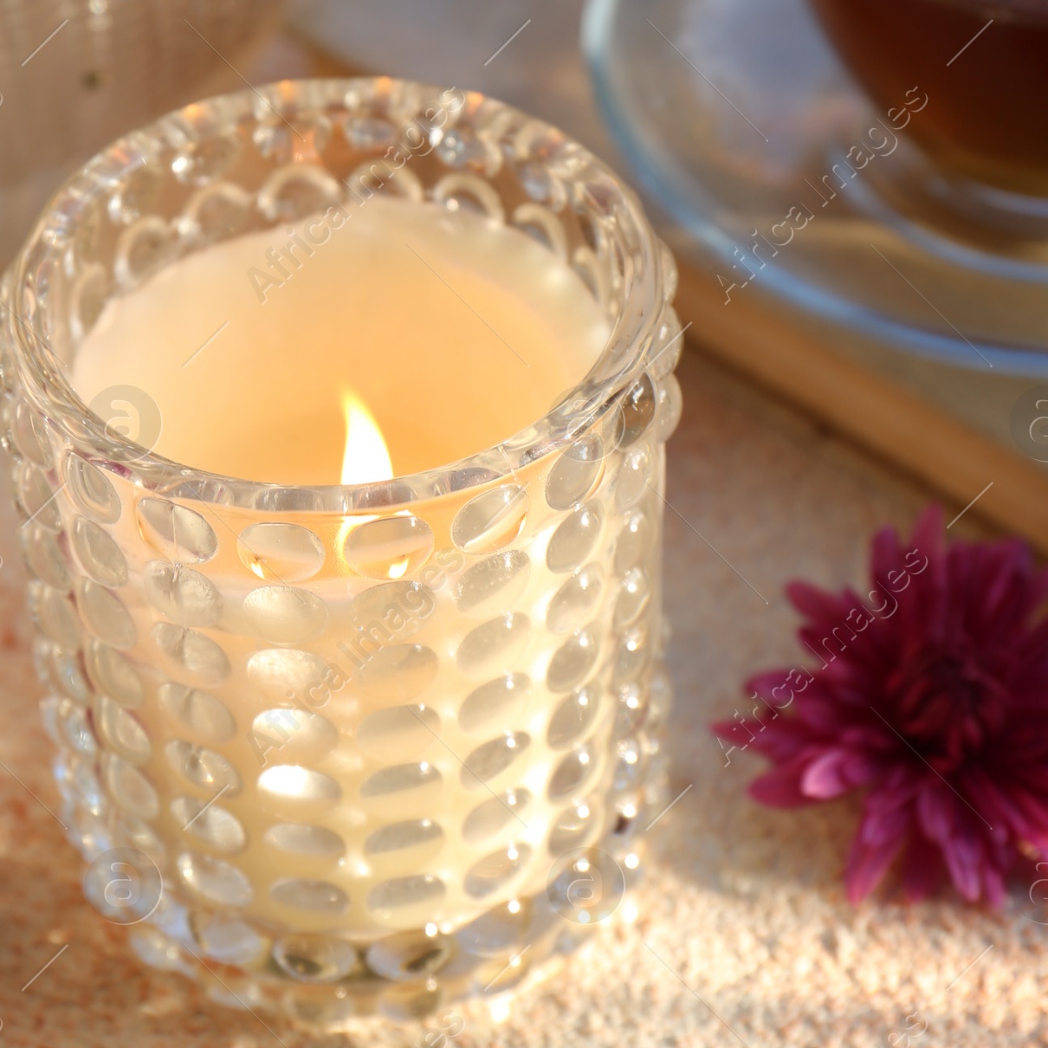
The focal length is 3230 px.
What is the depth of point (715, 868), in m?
0.45
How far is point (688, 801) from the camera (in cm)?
46.3
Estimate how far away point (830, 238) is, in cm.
53.2
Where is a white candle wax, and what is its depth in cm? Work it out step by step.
Position in the image: (342, 652)
Opposite edges: (342, 946), (355, 210)
Span in pixels = √((355 − 342)² + (946 − 210)²) = 736 px
Physical span ≈ 9.4 cm
Depth = focal length × physical span / span in pixels = 3230 × 9.4 / 736 = 41.3 cm
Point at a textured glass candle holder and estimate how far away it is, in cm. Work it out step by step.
Position in the image: (351, 619)
Opposite edges: (317, 87), (375, 1010)
Span in pixels = √((375 − 317)² + (1010 − 87)²) = 925 px
Physical span ≈ 11.8 cm
Depth = focal length × physical span / span in pixels = 3230 × 11.8 / 925 = 41.2 cm
